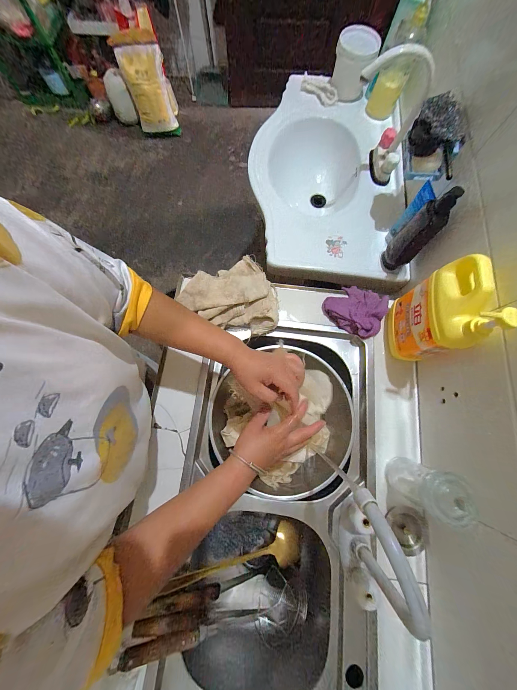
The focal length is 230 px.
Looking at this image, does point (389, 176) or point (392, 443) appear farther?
point (389, 176)

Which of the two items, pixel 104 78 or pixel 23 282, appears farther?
pixel 104 78

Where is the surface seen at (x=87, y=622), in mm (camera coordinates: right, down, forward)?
(-160, 259, 217)

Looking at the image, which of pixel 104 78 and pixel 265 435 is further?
pixel 104 78

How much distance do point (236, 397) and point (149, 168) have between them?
2239 mm

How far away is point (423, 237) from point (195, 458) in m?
0.705

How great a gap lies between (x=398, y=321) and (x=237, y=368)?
1.259 ft

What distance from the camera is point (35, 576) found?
0.584ft

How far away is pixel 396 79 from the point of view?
67.8 centimetres

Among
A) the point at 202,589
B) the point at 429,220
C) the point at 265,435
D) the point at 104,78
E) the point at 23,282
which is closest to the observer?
the point at 23,282

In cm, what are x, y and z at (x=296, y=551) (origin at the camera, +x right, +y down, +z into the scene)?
(8.8, 47.9, 53.9)

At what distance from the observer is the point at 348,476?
19.90 inches

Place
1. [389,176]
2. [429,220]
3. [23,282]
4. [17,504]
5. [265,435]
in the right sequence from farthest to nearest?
1. [389,176]
2. [429,220]
3. [265,435]
4. [23,282]
5. [17,504]

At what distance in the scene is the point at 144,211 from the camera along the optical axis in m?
1.646

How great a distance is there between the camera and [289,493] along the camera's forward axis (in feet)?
1.630

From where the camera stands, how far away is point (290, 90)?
31.94 inches

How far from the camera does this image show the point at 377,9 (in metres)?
0.710

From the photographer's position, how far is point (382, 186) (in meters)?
0.710

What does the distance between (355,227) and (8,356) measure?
2.496 ft

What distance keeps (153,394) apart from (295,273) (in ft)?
1.585

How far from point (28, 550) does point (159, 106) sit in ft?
8.086

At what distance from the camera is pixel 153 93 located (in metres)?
1.603

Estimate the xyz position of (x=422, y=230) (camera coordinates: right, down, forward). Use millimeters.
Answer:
(366, -257, 519)
